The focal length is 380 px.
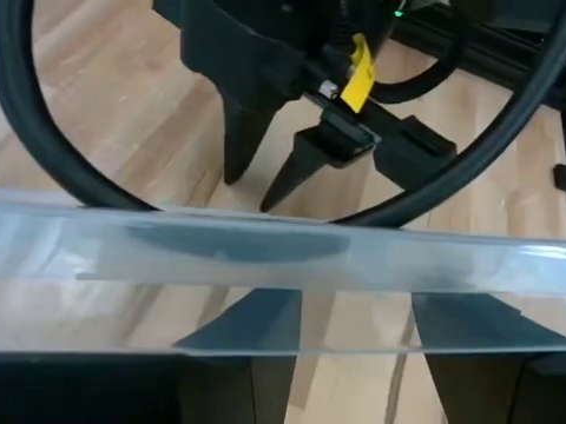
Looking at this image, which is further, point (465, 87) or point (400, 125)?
point (465, 87)

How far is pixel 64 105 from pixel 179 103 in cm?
7.5

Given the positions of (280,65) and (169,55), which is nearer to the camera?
(280,65)

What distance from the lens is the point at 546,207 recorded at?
0.310 meters

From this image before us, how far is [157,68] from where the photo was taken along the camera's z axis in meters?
0.303

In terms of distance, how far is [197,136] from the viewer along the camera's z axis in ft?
0.908

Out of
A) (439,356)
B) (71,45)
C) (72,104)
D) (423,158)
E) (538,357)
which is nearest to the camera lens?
(538,357)

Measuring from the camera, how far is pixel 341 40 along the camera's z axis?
0.129 metres

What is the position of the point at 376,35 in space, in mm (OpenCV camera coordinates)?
(42, -79, 169)

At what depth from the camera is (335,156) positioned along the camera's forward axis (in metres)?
0.189

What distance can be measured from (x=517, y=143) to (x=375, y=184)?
0.561ft

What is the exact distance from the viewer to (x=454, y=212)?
0.944 ft

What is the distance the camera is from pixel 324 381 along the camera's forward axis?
0.206 m

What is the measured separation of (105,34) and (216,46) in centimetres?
22.4

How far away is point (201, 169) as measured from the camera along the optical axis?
0.863 ft

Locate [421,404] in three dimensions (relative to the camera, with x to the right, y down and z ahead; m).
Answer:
(0.079, 0.109, 0.209)

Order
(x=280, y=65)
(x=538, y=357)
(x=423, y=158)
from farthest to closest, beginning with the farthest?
(x=423, y=158) > (x=280, y=65) > (x=538, y=357)

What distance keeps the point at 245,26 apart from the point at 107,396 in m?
0.119

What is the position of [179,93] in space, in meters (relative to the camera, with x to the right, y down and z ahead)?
(-0.077, -0.089, 0.294)

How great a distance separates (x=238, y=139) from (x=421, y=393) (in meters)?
0.182

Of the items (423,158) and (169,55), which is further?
(169,55)

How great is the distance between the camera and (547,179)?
33.0cm

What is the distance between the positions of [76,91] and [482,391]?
0.300m
